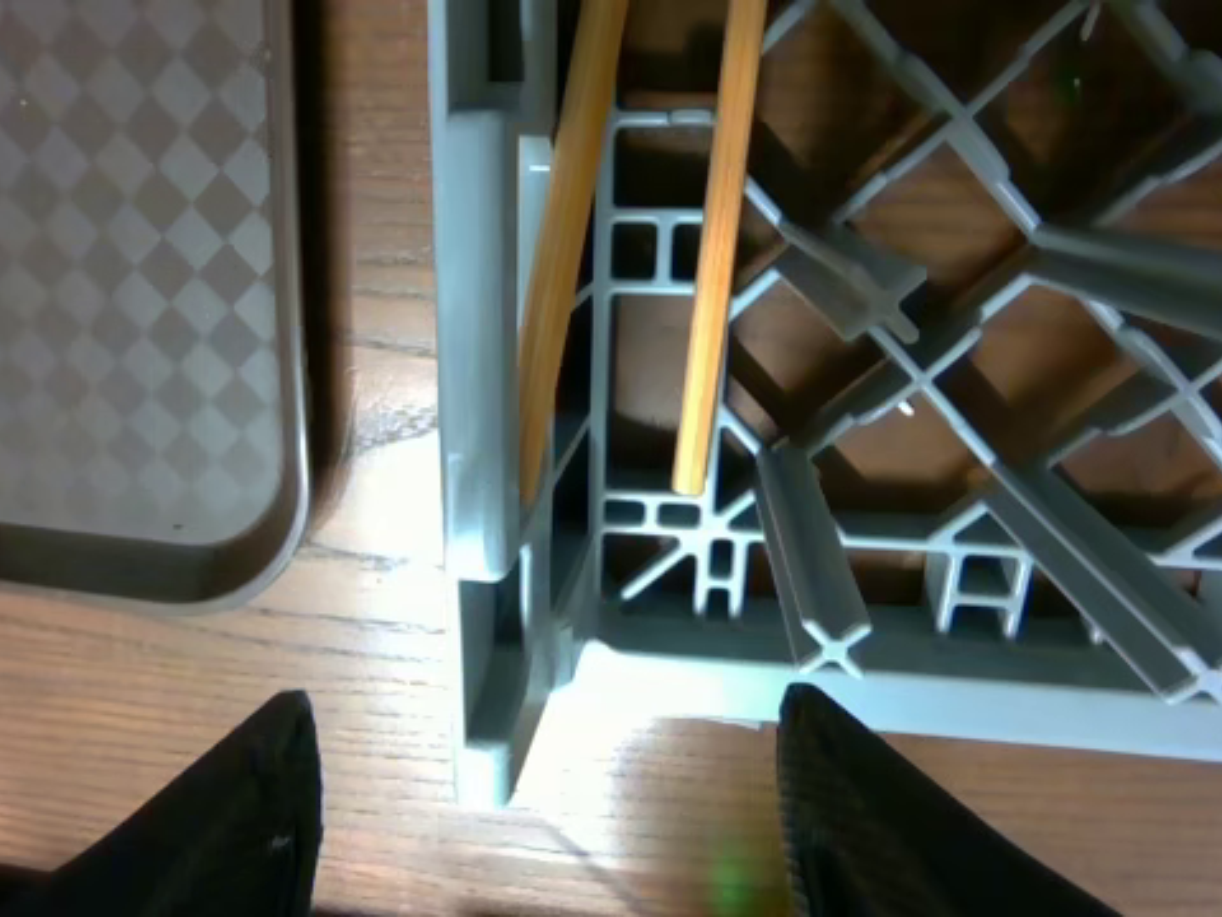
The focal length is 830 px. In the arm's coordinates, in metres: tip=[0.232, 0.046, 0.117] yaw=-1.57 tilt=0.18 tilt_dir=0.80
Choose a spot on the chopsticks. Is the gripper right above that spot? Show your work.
Chopsticks: pixel (714, 255)
Spot straight below the gripper: (618, 441)
Gap right in the image ~ 0.021 m
Gap up in the image ~ 0.049 m
Image right, in the arm's axes = (cos(yaw), sin(yaw)) = (cos(-1.57), sin(-1.57)) = (0.001, -1.000)
Image up, in the arm's axes = (-sin(yaw), cos(yaw)) = (1.000, 0.001)
Move = gap right * image right + gap up * image up = 0.021 * (0.001, -1.000) + 0.049 * (1.000, 0.001) = (0.049, -0.021) m
New position = tip + move = (0.232, 0.046) + (0.049, -0.021) = (0.281, 0.025) m
Length of the move = sqrt(0.049**2 + (-0.021)**2) = 0.053 m
Lined up (within 0.02 m)? 0.053 >= 0.02, so no
